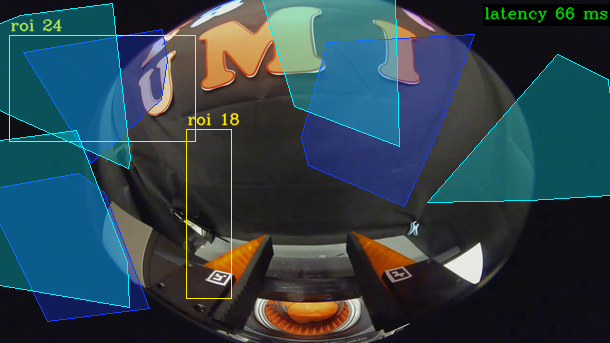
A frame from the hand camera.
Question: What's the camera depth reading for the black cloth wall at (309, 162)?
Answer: 0.534 m

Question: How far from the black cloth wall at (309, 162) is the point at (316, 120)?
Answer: 0.168 m

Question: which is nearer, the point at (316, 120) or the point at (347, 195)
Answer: the point at (316, 120)

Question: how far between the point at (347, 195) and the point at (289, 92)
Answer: 0.508 m

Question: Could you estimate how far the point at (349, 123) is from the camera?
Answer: 0.446 m

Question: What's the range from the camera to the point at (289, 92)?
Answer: 0.378 m

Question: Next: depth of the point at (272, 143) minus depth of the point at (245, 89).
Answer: 0.129 m

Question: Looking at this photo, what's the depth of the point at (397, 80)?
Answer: 0.333 m

